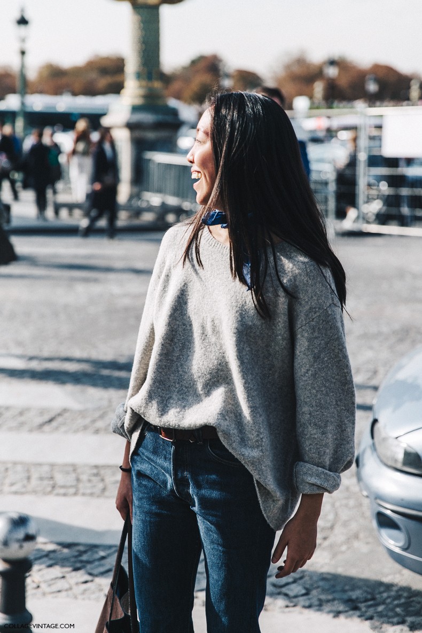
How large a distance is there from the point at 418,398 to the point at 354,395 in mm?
1496

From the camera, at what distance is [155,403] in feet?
6.17

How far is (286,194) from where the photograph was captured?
6.00ft

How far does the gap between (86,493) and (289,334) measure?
2.59 m

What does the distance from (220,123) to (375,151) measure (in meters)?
14.6

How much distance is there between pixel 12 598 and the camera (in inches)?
75.0

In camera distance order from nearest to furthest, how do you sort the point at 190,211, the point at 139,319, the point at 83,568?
the point at 83,568 → the point at 139,319 → the point at 190,211

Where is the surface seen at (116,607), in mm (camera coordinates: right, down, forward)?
(-238, 731, 2025)

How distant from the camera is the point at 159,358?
1.90 metres

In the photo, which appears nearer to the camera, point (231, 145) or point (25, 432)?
point (231, 145)

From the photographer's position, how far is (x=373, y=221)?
16516 mm

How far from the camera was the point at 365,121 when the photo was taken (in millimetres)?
15172

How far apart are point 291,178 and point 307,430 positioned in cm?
57

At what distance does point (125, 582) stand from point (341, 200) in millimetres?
15894

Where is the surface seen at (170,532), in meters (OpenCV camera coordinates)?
(-0.10, 0.51, 1.89)

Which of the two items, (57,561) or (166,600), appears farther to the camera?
(57,561)

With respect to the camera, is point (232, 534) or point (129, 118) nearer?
point (232, 534)

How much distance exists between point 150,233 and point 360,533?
40.1 ft

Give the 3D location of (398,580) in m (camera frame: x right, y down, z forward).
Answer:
(0.78, 1.10, 3.36)

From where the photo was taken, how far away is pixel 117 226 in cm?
1570

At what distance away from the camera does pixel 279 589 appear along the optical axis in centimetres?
326

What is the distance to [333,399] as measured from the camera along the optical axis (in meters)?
1.81

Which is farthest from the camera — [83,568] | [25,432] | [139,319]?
[139,319]
